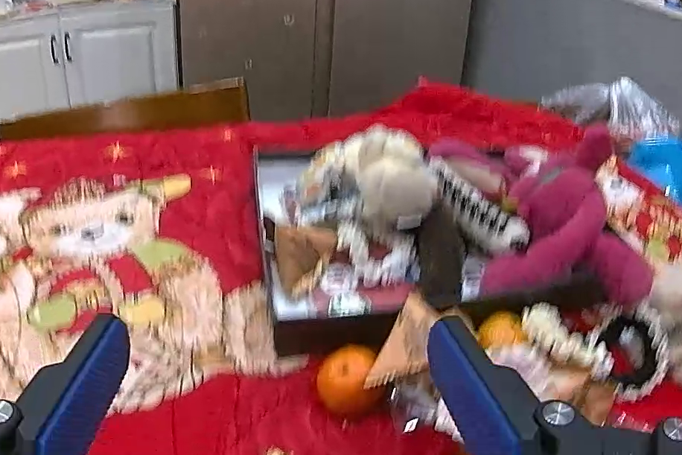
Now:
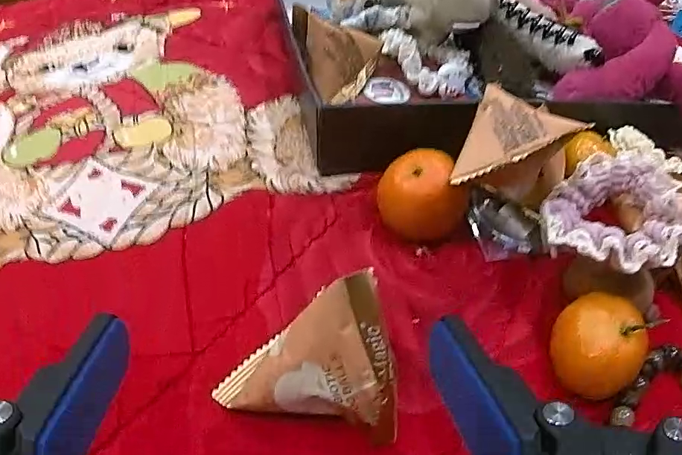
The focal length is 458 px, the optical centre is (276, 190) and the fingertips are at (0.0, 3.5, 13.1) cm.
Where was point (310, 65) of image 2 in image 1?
[275, 262]
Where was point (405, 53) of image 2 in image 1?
[355, 248]
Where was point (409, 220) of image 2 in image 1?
[339, 401]
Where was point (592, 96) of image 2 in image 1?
[509, 284]
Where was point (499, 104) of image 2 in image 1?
[412, 318]
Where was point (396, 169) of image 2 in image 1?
[331, 364]
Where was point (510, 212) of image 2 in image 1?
[423, 390]
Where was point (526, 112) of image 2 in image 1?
[431, 325]
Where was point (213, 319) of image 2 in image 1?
out of view
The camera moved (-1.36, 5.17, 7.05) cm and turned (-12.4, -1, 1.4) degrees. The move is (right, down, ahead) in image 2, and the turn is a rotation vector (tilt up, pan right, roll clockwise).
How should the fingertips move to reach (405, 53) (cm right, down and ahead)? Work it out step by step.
In image 1: (355, 248)
Lens distortion: too large to triangulate
Depth by eye ≈ 25.4 cm
Right of the camera ≈ 7.6 cm
Down from the camera ≈ -8.1 cm
Offset = (right, down, depth) − fingertips = (7.6, -8.1, 25.4) − (0.0, 3.5, 13.1) = (7.6, -11.6, 12.3) cm
Between the fingers? no
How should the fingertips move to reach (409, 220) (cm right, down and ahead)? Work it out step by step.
In image 1: (339, 401)
Lens distortion: too large to triangulate
Depth by eye ≈ 17.7 cm
Right of the camera ≈ 5.3 cm
Down from the camera ≈ 1.2 cm
Offset = (right, down, depth) − fingertips = (5.3, 1.2, 17.7) − (0.0, 3.5, 13.1) = (5.3, -2.3, 4.6) cm
Between the fingers? no
